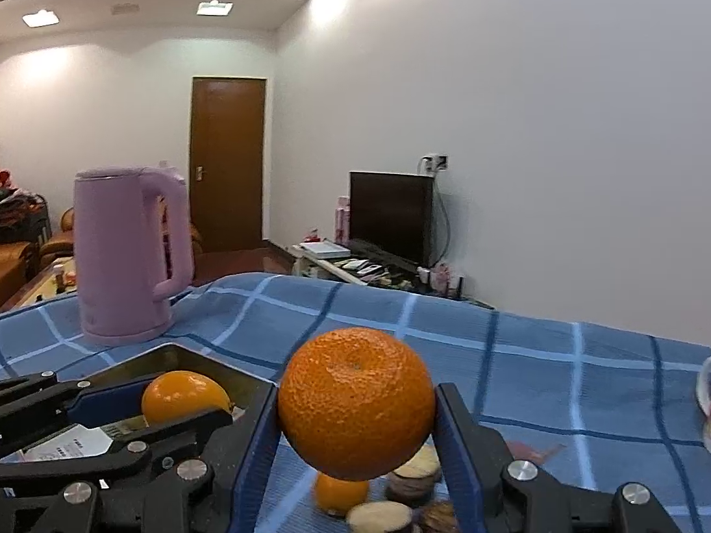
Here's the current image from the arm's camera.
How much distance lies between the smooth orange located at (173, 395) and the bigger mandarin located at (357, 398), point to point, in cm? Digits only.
9.9
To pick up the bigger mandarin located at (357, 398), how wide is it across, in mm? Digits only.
43
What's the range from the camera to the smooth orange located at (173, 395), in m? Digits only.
0.156
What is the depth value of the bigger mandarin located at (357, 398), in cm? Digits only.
10.0
